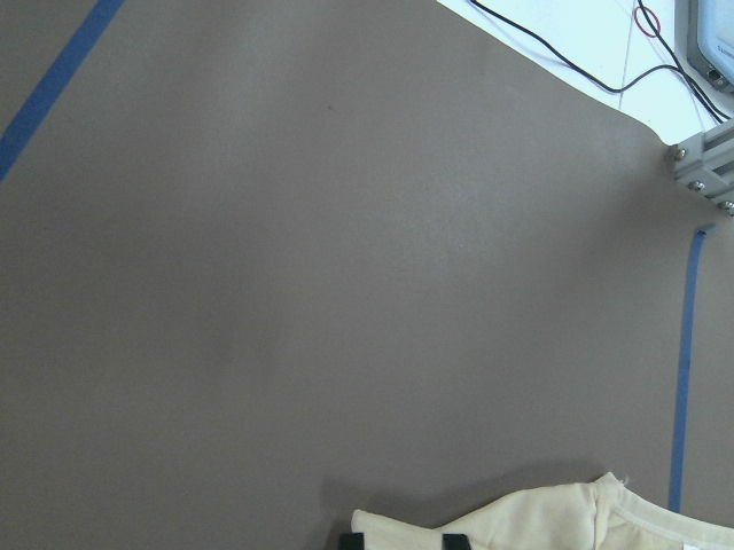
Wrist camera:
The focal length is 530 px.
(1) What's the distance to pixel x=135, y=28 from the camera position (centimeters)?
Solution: 26.4 cm
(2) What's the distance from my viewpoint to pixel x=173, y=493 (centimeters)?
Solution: 21.8 cm
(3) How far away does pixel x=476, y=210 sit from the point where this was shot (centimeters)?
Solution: 31.8 cm
